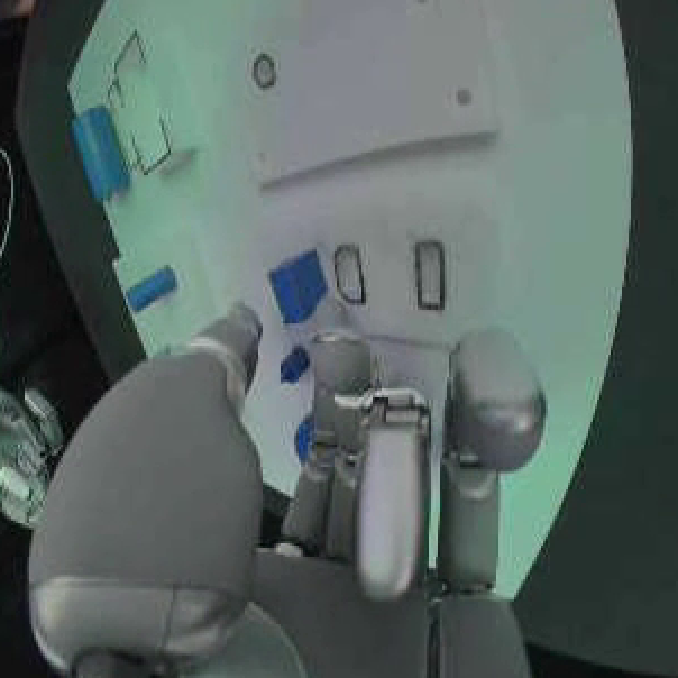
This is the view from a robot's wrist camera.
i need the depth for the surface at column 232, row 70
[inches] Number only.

4.9

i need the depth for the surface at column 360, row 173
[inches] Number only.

4.9

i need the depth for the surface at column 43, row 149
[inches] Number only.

10.6

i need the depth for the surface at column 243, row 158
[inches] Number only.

5.8

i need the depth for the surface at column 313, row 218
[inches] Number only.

5.6

